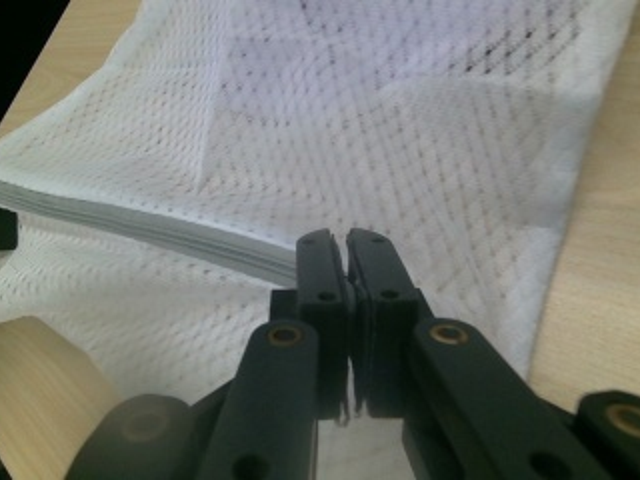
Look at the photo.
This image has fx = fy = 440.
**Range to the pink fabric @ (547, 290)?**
I can't tell, because I don't see any pink fabric.

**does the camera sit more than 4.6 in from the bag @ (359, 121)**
Yes

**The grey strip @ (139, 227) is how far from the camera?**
6.9 in

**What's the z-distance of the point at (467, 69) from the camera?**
6.2 in

